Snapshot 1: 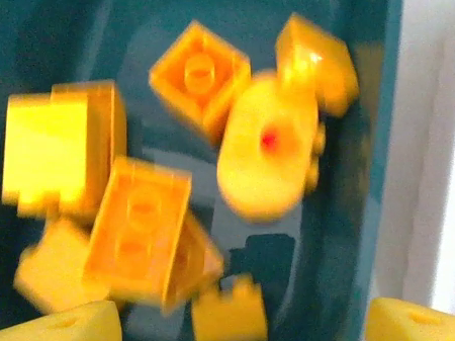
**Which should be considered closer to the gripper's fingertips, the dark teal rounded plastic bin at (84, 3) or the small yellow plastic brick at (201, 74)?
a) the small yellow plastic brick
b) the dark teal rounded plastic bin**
a

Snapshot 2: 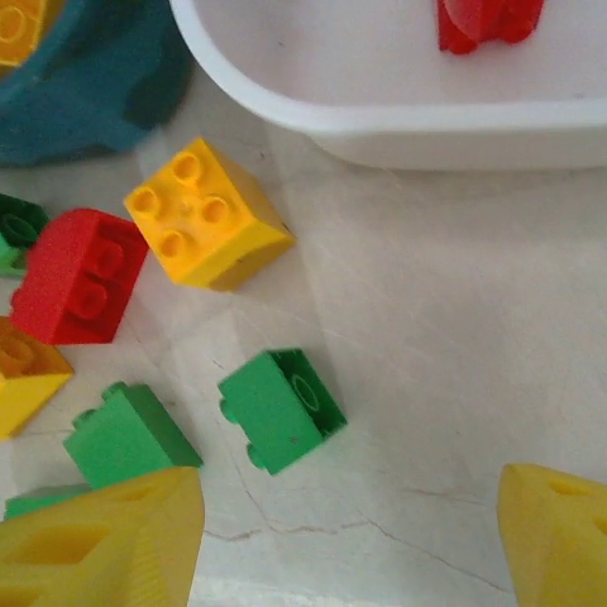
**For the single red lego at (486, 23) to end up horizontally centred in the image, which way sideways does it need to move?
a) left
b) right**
a

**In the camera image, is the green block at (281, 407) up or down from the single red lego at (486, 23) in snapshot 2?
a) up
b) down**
b

